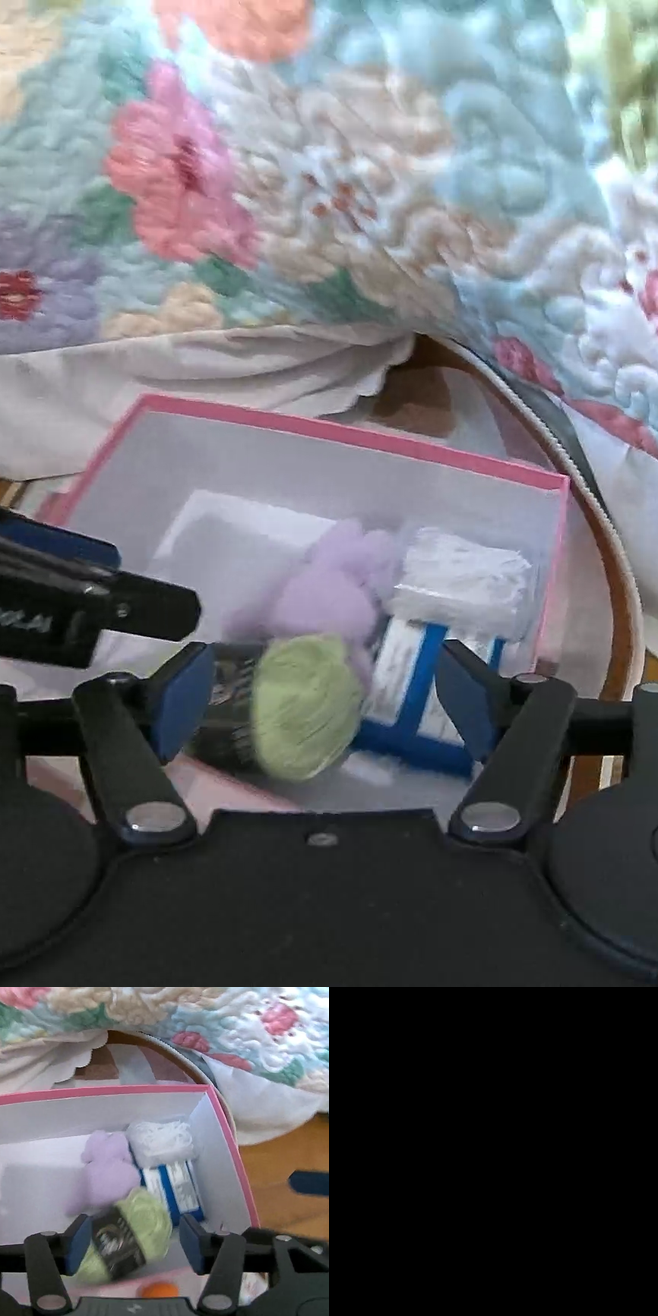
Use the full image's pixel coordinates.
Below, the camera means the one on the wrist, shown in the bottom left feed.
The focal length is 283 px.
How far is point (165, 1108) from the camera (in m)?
0.35
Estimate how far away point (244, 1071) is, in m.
0.32
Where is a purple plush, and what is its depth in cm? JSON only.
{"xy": [107, 1171], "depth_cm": 33.3}
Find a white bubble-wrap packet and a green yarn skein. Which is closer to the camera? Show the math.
White bubble-wrap packet: at (160, 1141), depth ≈ 35.7 cm
Green yarn skein: at (141, 1224), depth ≈ 27.7 cm
Compare the depths: 27.7 < 35.7
Closer to the camera: green yarn skein
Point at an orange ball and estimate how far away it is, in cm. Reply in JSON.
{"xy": [160, 1290], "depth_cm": 29.1}
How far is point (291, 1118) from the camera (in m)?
0.37
